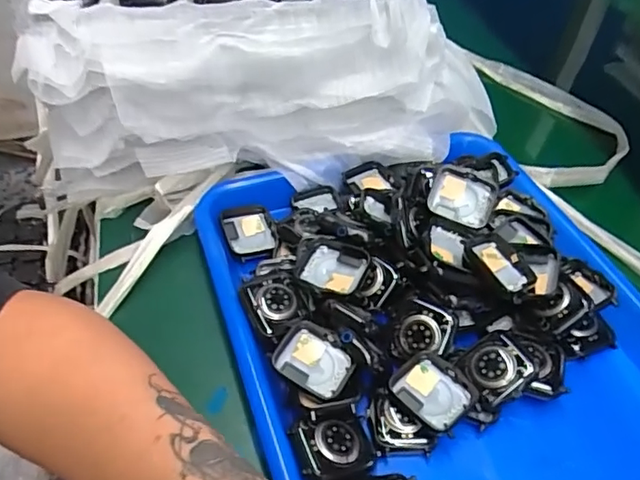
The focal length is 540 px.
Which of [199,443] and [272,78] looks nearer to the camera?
[199,443]

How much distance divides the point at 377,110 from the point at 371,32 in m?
0.066

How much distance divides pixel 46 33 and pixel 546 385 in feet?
1.247

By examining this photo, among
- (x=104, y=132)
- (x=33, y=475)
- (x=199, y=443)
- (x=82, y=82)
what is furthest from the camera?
(x=33, y=475)

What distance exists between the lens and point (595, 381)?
32.7 centimetres

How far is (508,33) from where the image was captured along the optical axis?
37.79 inches

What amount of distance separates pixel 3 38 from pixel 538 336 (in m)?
1.527

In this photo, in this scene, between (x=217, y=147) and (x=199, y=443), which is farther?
(x=217, y=147)

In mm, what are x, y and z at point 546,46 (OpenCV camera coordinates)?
(393, -334, 949)

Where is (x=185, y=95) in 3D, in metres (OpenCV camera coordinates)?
(-0.089, -0.095, 0.366)

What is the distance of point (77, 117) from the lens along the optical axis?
37.7cm

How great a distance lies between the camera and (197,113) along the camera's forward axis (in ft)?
1.243

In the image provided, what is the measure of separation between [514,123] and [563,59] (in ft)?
1.165

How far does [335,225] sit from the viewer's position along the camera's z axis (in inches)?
14.02

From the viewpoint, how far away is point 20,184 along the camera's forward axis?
153.2 centimetres

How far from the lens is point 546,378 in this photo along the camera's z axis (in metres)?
0.303

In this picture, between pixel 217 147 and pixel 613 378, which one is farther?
pixel 217 147

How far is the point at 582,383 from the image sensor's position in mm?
326

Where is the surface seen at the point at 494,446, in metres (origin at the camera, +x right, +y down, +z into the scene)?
(0.100, 0.118, 0.302)

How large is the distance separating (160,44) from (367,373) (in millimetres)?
243

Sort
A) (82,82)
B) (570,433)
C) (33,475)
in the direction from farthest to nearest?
(33,475) → (82,82) → (570,433)

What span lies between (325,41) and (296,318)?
185 millimetres

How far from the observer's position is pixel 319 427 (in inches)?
11.15
